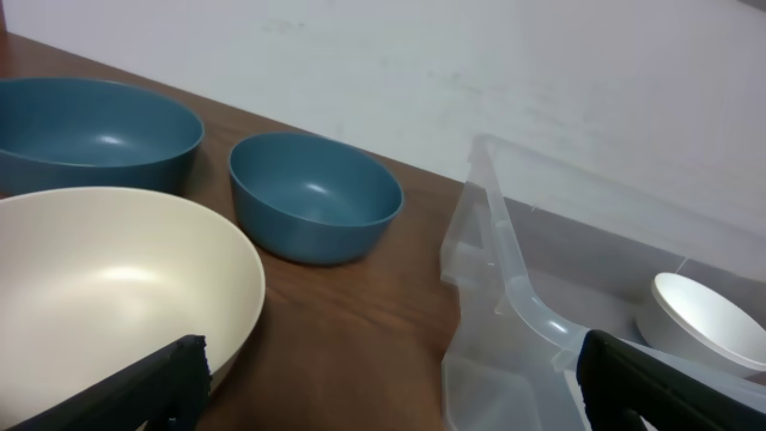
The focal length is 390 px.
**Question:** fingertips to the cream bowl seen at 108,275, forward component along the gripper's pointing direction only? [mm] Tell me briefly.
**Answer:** 152 mm from the fingertips.

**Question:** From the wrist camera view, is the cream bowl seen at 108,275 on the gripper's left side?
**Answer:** yes

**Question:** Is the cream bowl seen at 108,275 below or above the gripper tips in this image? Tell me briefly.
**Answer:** The cream bowl seen at 108,275 appears above the gripper tips in the image.

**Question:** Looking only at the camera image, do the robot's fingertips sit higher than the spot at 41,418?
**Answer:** Yes.

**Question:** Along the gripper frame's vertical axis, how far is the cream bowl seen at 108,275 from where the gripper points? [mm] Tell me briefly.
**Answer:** Shift 84 mm down.

